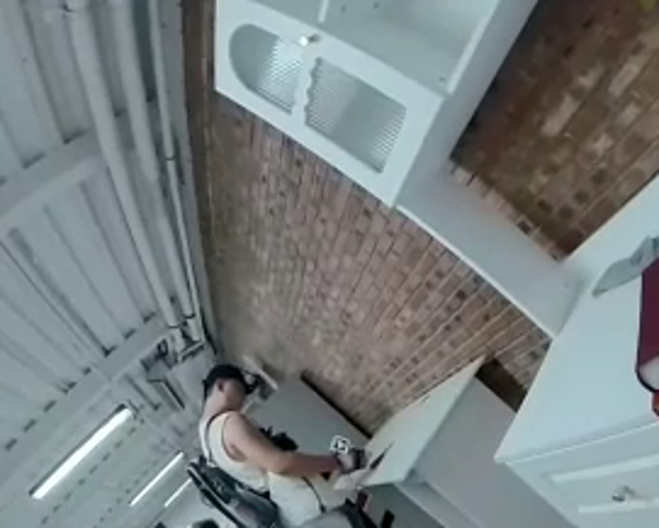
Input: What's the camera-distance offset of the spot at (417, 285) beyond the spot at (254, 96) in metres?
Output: The spot at (417, 285) is farther by 0.45 m.
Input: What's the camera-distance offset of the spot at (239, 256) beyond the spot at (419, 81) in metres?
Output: The spot at (239, 256) is farther by 1.65 m.
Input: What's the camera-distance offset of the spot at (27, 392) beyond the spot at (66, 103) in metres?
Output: The spot at (27, 392) is farther by 0.69 m.
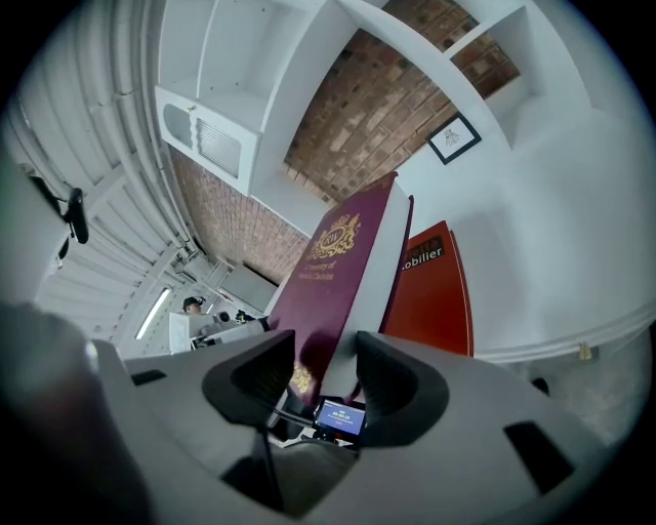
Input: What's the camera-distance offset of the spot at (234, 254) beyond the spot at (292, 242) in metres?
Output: The spot at (234, 254) is farther by 1.00 m.
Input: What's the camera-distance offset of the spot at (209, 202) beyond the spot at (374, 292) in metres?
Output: The spot at (209, 202) is farther by 1.28 m.
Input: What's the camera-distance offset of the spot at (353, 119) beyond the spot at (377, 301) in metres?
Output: The spot at (353, 119) is farther by 0.38 m.
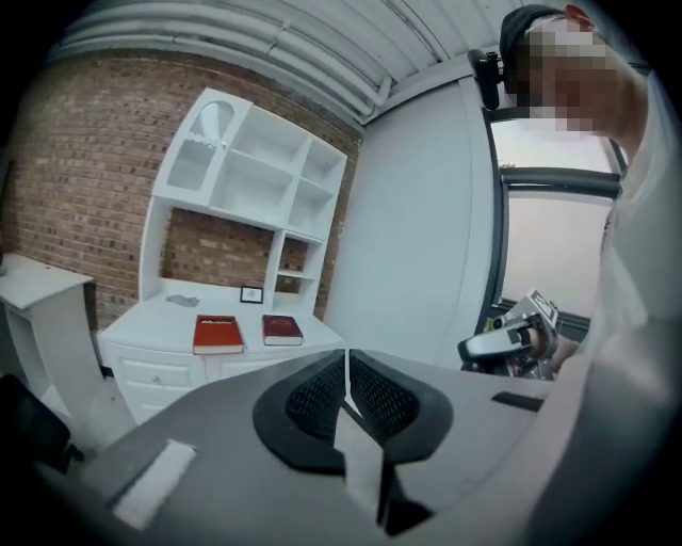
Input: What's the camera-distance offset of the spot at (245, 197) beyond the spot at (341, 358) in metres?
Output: The spot at (245, 197) is farther by 0.80 m.
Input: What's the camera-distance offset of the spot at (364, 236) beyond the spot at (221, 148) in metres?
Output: The spot at (364, 236) is farther by 0.70 m.
